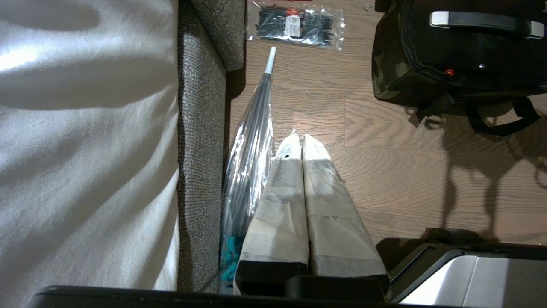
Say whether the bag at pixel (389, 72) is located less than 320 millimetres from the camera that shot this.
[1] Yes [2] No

[2] No

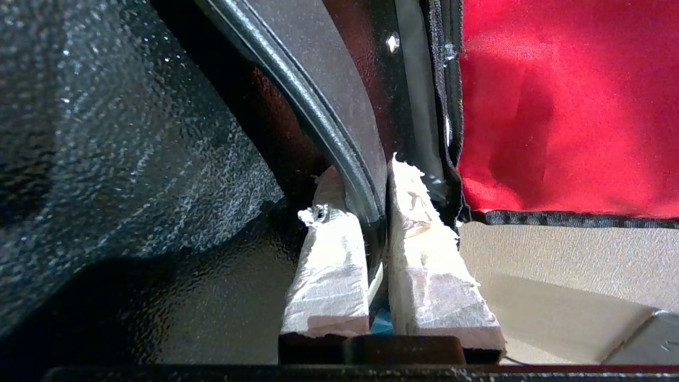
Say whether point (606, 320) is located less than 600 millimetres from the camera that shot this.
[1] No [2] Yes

[2] Yes

